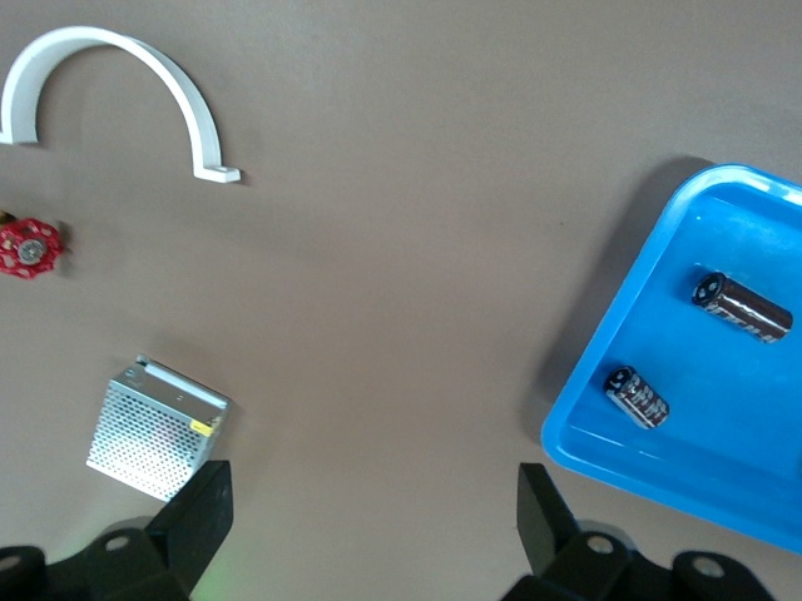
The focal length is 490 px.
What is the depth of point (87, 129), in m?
0.39
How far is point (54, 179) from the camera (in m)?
0.40
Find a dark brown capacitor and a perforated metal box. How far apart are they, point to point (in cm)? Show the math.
Dark brown capacitor: pixel (719, 294), depth: about 34.5 cm
Perforated metal box: pixel (159, 422), depth: about 43.3 cm
Difference in the image plane: about 45.9 cm
Depth difference = 43.3 - 34.5 = 8.8 cm
Total distance = sqrt(difference in the image plane^2 + depth difference^2) = sqrt(45.9^2 + 8.8^2) = 46.7 cm
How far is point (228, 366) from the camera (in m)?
0.45
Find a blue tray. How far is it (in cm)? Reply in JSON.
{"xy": [722, 462], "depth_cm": 42.3}
